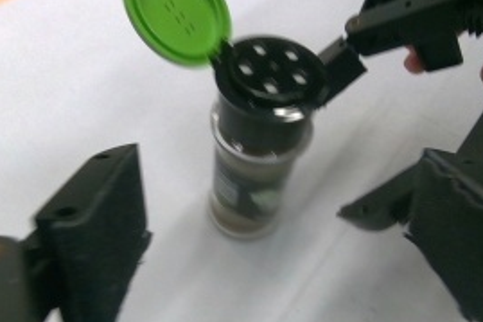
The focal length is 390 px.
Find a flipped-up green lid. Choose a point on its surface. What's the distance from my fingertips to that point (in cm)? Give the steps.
Where the fingertips would meet: pixel (272, 192), depth ≈ 10.8 cm
Flipped-up green lid: pixel (176, 26), depth ≈ 13.5 cm
Forward = object depth − fingertip depth = 13.5 − 10.8 = 2.7 cm
Right of the fingertips ≈ -3.2 cm
Down from the fingertips ≈ -5.9 cm
Total distance = √(forward² + right² + down²) = √(2.7² + (-3.2)² + (-5.9)²) = 7.2 cm
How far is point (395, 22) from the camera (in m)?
0.163
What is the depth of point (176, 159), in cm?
23.9
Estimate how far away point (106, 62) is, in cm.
27.1
